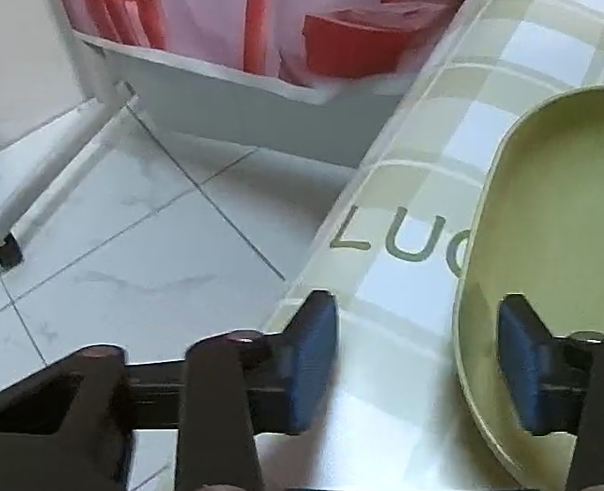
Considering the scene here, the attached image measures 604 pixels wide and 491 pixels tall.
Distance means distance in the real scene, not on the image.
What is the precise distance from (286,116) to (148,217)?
0.26m

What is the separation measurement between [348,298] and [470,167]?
0.07 meters

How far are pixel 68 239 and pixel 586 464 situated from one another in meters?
0.85

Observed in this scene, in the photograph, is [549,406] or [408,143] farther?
[408,143]

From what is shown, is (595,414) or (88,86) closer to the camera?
(595,414)

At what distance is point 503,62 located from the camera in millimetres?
251

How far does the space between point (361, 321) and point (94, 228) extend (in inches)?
28.70

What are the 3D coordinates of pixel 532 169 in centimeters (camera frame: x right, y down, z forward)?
(6.9, -2.2, 19.4)

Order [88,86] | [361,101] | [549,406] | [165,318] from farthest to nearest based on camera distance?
[88,86]
[165,318]
[361,101]
[549,406]

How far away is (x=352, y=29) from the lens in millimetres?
553

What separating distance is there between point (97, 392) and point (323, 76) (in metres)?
0.53

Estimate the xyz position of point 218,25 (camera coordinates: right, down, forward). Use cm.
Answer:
(-8.7, -21.4, 63.7)

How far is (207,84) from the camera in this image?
28.97 inches

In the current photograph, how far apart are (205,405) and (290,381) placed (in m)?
0.02

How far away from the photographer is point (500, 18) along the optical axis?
27.1cm

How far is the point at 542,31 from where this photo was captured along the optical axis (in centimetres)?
26.2

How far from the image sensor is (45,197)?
888 millimetres

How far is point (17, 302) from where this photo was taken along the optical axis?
0.79 metres

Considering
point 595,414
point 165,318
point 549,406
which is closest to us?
point 595,414

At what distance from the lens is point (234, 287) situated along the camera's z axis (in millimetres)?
782

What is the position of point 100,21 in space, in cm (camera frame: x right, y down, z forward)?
(-24.2, -24.9, 72.7)

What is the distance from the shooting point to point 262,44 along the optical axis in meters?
0.62

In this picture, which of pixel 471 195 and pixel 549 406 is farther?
pixel 471 195
